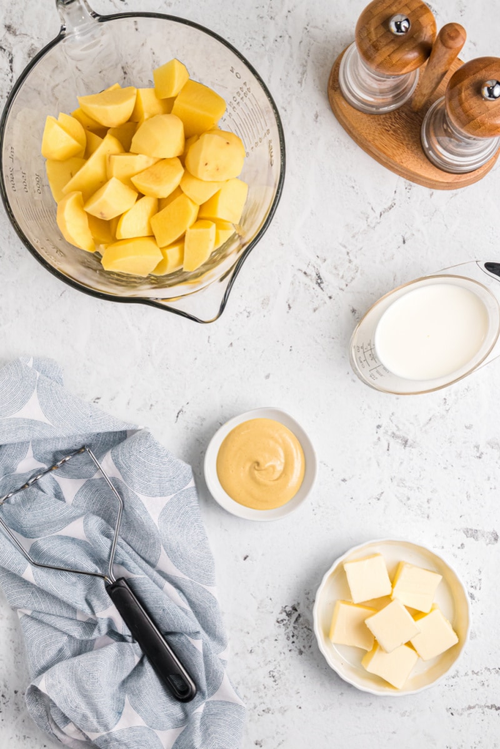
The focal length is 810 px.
**Question:** Let me check the distance from the small white bowl at 354,655 to the butter cube at 433,634. (in centimeters) Number only.
**Answer:** 6.5

**Question:** What would a ruler say the cubed butter at 390,663 is, lengthwise in centimeters? Number only.
**Answer:** 4.1

**Question:** How wide should I open the fingers to get around the butter cube at 433,634 in centimeters? Number only.
**Answer:** 3.0

**Question:** What's the camera depth reading for the cubed butter at 390,663 in centimeters? Number only.
**Answer:** 62.8

**Question:** Determine the physical width of the small white bowl at 354,655. (in centimeters) Number only.
**Answer:** 12.5

**Question:** Planning a pinch grasp: is the milk in measuring cup narrower than the 20 cm finger gap? Return a boolean.
**Answer:** True

